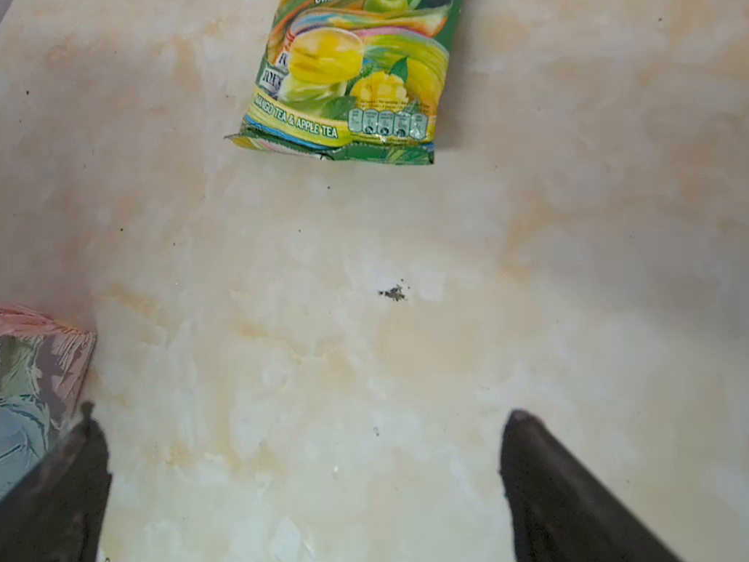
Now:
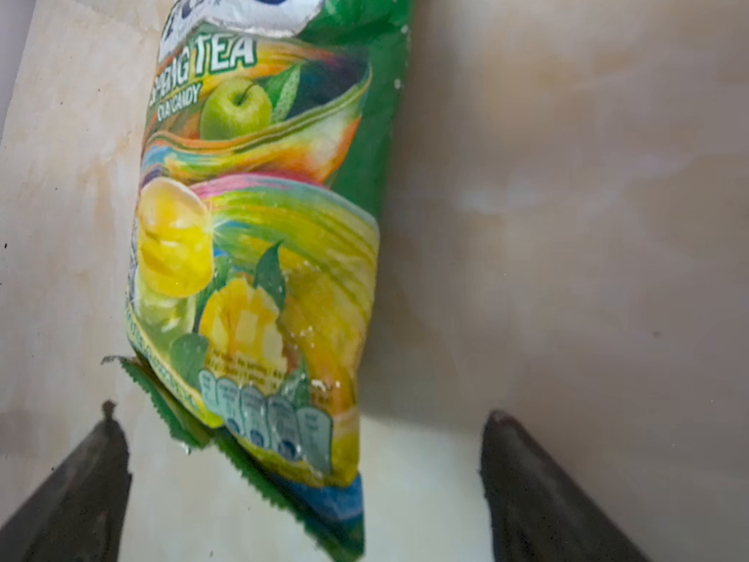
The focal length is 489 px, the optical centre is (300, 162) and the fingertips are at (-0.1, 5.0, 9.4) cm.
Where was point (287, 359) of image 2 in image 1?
[408, 97]
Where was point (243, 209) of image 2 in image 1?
[388, 42]
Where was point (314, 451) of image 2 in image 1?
[416, 130]
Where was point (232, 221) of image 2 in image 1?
[380, 47]
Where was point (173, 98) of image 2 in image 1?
out of view
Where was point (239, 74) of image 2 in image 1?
out of view
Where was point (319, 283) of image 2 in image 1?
[426, 72]
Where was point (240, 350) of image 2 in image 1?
[381, 97]
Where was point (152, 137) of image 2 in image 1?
[308, 11]
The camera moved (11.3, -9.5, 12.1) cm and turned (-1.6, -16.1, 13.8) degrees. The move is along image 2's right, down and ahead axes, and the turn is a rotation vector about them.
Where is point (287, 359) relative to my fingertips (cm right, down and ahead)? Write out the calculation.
Same point in image 1: (408, 97)
Lens distortion: small
With the camera's turn undone = (408, 97) rotated by (1.6, 16.1, -13.8) degrees = (542, 31)
Disparity in y = 31 - 359 = -328 px
Pixels from centre = 31 - 162 = -131 px
Depth = (focal length * move down - pixels from centre * move ahead) / disparity = (489 * (-9.5) - (-131) * 12.1) / (-328) = (-4645.5 - (-1585.1)) / (-328) = -3060.4 / (-328) = 9.3 cm
Right of the camera ≈ -0.2 cm
Down from the camera ≈ 3.5 cm
Offset = (right, down, depth) - fingertips = (-0.2, 3.5, 9.3) - (-0.1, 5.0, 9.4) = (-0.1, -1.5, -0.1) cm
Is that point where the fingertips would close? maybe
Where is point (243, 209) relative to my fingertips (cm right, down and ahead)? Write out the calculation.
Same point in image 1: (388, 42)
Lens distortion: small
With the camera's turn undone = (388, 42) rotated by (1.6, 16.1, -13.8) degrees = (504, -21)
Disparity in x = 504 - 243 = 261 px
Pixels from centre = 504 - 300 = 204 px
Depth = (focal length * move right - pixels from centre * move ahead) / disparity = (489 * 11.3 - 204 * 12.1) / 261 = (5525.7 - 2468.4) / 261 = 3057.3 / 261 = 11.7 cm
Right of the camera = (x - centre x) * depth / focal length = (243 - 300) * 11.7 / 489 = -1.4 cm
Down from the camera = (y - centre y) * depth / focal length = (209 - 162) * 11.7 / 489 = 1.1 cm
Offset = (right, down, depth) - fingertips = (-1.4, 1.1, 11.7) - (-0.1, 5.0, 9.4) = (-1.3, -3.9, 2.3) cm
Is that point where the fingertips would close? no
